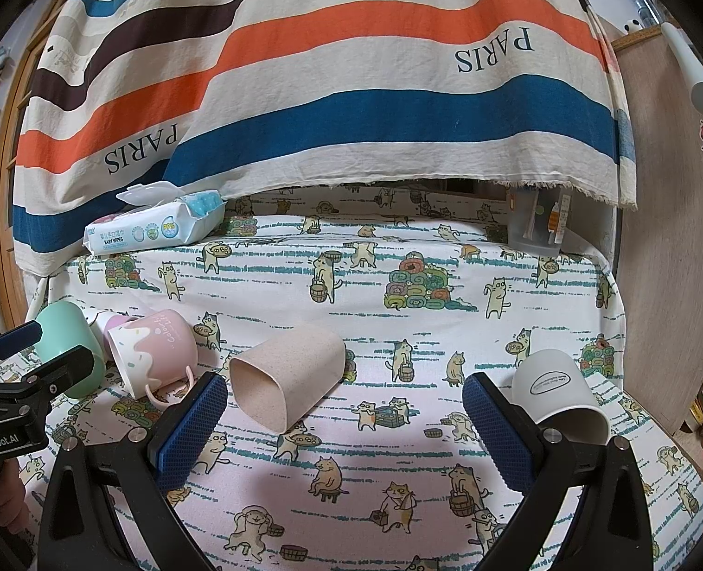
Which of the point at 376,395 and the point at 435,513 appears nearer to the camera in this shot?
the point at 435,513

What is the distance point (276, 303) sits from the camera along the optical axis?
308mm

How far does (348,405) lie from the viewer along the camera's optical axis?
27.1cm

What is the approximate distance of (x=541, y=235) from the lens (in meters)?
0.274

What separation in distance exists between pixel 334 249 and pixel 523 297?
23.2 cm

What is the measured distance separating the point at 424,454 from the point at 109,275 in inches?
17.88

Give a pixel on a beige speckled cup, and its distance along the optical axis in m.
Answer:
(287, 377), 0.217 m

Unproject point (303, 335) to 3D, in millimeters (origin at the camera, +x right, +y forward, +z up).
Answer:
(-47, 276, -50)

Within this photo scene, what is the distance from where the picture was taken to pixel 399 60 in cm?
25.2

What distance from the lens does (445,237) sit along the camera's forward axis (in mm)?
359

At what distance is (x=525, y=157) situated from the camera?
223mm

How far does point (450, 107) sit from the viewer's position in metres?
0.278

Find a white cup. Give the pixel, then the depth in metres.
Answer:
(561,398), 0.152 metres

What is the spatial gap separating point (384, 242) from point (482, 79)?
9.54 inches

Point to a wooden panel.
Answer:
(661, 238)

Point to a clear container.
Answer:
(537,222)

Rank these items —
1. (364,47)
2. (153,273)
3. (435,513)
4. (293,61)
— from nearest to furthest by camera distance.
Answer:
1. (435,513)
2. (364,47)
3. (293,61)
4. (153,273)

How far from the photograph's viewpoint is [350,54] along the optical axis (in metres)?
0.253

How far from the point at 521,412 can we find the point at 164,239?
36.4 centimetres

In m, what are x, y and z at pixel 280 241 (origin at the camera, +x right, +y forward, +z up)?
(-0.079, 0.307, 0.049)

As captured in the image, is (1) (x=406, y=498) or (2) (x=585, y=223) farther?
(2) (x=585, y=223)
